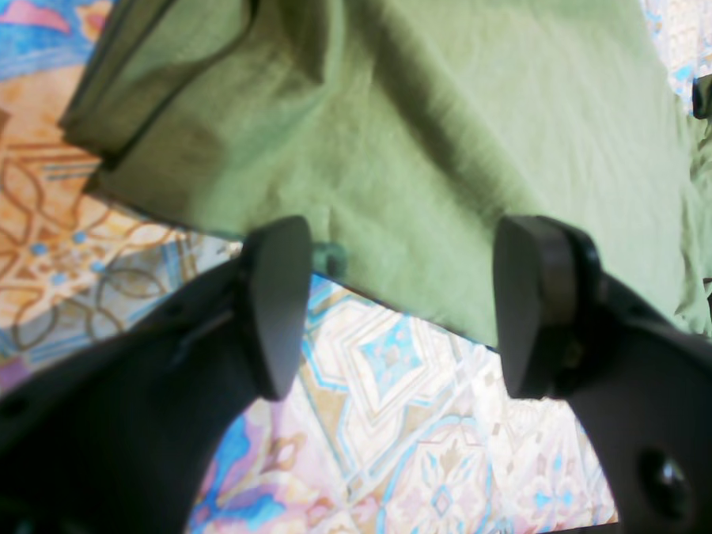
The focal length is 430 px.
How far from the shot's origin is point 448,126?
0.622ft

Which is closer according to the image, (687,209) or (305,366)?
(305,366)

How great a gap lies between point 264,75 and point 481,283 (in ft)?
0.459

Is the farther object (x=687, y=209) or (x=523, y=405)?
(x=687, y=209)

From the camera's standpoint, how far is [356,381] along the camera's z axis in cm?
18.5

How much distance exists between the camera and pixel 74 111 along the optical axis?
12.6 cm

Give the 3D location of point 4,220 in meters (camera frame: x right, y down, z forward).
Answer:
(-0.087, -0.012, 0.120)

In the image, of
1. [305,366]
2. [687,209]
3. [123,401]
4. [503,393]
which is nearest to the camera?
[123,401]

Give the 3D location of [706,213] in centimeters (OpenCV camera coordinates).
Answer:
(36.6, -5.6, 40.1)

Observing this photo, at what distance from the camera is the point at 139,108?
0.131 meters

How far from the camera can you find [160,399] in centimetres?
7.4

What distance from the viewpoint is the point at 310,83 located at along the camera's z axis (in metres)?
0.154

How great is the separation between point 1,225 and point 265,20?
0.317 ft

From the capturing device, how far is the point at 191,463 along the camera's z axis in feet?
0.274

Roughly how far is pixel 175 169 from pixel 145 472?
0.296 ft

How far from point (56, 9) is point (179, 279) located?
0.077 metres

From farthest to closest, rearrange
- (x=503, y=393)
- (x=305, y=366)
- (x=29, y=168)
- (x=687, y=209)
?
(x=687, y=209) > (x=503, y=393) > (x=305, y=366) > (x=29, y=168)

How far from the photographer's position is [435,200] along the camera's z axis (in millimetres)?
200

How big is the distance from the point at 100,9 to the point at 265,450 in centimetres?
14.7

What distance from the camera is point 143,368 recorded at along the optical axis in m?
0.070

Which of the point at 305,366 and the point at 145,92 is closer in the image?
the point at 145,92

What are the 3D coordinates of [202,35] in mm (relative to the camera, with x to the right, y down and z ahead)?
(-46, -70, 139)

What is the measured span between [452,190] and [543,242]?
12.8 centimetres
